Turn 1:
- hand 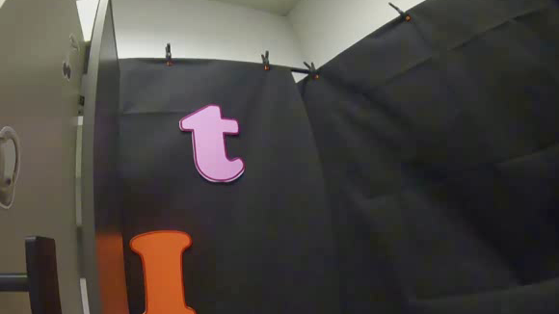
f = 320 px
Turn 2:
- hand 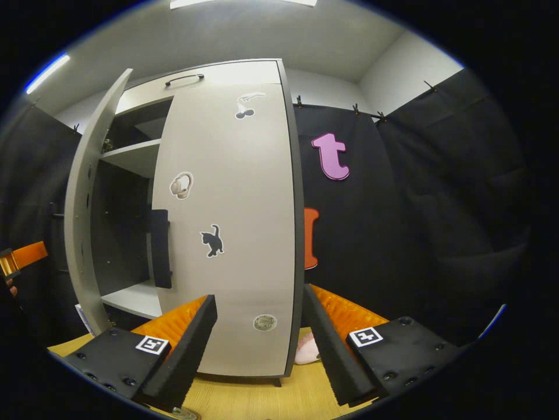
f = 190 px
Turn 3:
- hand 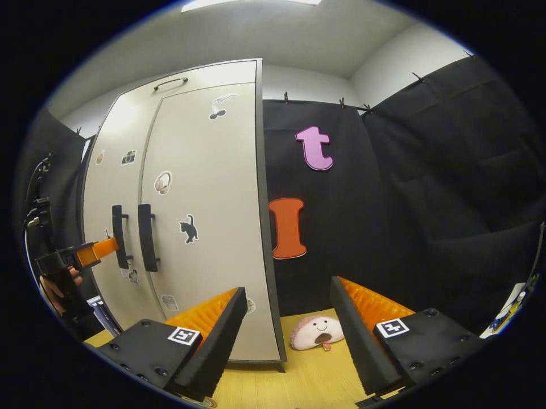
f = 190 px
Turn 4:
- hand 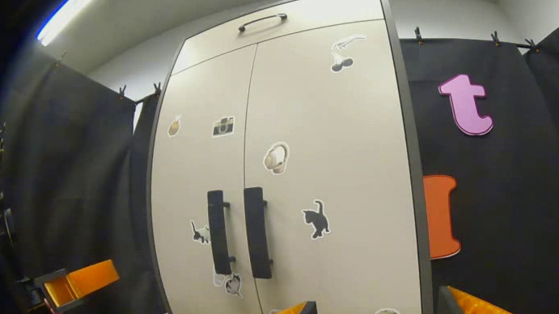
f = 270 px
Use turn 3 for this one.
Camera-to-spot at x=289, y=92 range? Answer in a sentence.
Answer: As far as I can tell, the spot at x=289, y=92 is 1.066 m from the camera.
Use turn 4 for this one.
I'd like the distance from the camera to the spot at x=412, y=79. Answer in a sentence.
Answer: The photo places the spot at x=412, y=79 at a depth of 0.833 m.
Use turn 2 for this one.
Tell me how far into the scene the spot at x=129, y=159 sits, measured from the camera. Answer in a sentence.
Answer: The camera sees the spot at x=129, y=159 at a depth of 0.343 m.
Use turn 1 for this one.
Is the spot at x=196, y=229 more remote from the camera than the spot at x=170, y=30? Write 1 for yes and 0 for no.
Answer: 0
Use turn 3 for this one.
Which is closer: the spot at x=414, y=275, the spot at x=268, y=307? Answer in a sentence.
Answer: Weighing the spot at x=414, y=275 against the spot at x=268, y=307 for camera distance, the nearer is the spot at x=268, y=307.
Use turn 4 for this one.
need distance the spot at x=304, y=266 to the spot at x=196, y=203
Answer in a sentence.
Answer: The real-world distance between the spot at x=304, y=266 and the spot at x=196, y=203 is approximately 0.224 m.
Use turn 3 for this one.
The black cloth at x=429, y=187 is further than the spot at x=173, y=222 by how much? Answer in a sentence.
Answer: The extra depth of the black cloth at x=429, y=187 over the spot at x=173, y=222 is 0.281 m.
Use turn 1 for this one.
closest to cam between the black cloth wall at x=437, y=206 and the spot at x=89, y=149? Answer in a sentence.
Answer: Of the spot at x=89, y=149 and the black cloth wall at x=437, y=206, the one nearer the lens is the spot at x=89, y=149.
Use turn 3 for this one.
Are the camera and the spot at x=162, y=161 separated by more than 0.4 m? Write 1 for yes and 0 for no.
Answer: 0
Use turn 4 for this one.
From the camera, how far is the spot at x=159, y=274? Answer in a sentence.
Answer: The distance from the camera to the spot at x=159, y=274 is 0.443 m.
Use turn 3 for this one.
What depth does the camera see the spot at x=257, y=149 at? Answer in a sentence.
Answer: The spot at x=257, y=149 appears at a camera distance of 0.328 m.
